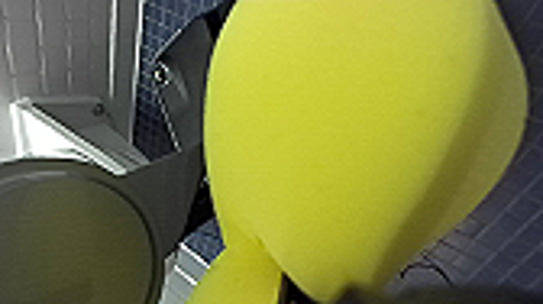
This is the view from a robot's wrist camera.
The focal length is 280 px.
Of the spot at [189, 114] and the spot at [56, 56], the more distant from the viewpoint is the spot at [56, 56].
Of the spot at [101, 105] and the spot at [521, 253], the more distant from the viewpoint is the spot at [101, 105].
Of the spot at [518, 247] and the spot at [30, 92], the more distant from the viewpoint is the spot at [30, 92].
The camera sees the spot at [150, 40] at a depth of 98.9 cm.
